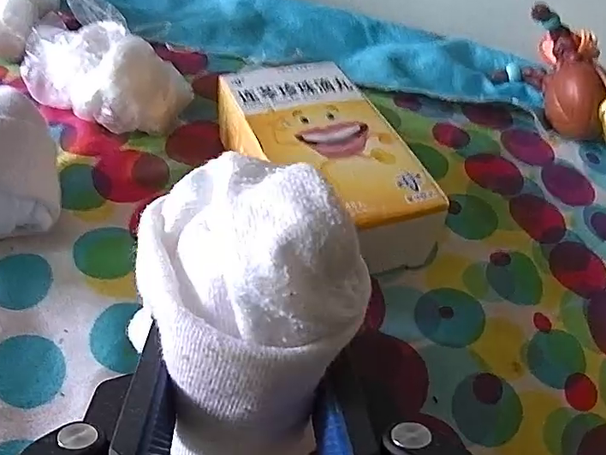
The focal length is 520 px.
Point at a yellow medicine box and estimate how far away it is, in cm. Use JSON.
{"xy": [281, 113], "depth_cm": 18.6}
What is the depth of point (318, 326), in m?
0.084
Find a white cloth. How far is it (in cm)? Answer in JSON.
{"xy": [252, 279], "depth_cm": 8.4}
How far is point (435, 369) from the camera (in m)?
0.149
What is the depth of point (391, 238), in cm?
16.0
